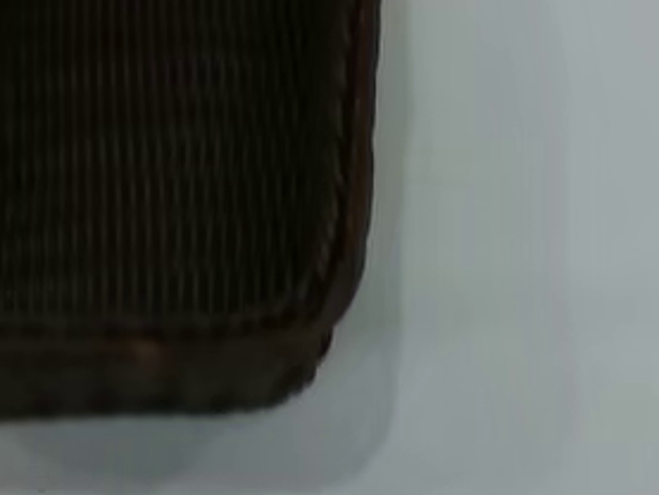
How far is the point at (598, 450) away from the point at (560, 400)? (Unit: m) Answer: 0.020 meters
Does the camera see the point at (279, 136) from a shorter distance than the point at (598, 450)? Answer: no
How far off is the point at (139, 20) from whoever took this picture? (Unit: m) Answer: 0.589 meters
